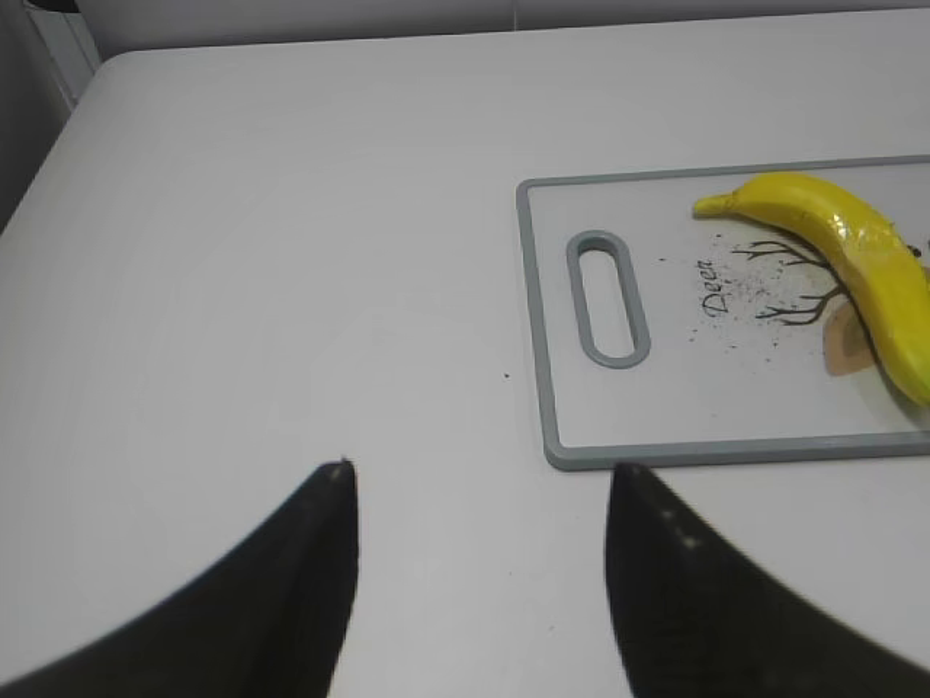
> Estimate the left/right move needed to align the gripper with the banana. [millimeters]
Roughly 222 millimeters to the right for the banana.
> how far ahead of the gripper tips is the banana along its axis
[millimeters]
306 millimeters.
